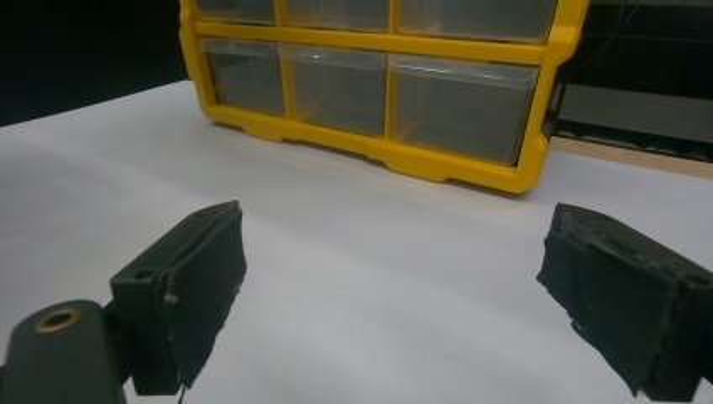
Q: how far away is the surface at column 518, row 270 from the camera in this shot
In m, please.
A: around 0.24 metres
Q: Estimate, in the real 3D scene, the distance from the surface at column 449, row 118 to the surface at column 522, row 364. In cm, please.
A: around 20 centimetres
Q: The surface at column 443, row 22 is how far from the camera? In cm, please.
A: around 28 centimetres
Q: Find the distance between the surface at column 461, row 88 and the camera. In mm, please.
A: around 293 millimetres
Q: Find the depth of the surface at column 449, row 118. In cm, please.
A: around 31 centimetres
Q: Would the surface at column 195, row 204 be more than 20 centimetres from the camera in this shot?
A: yes
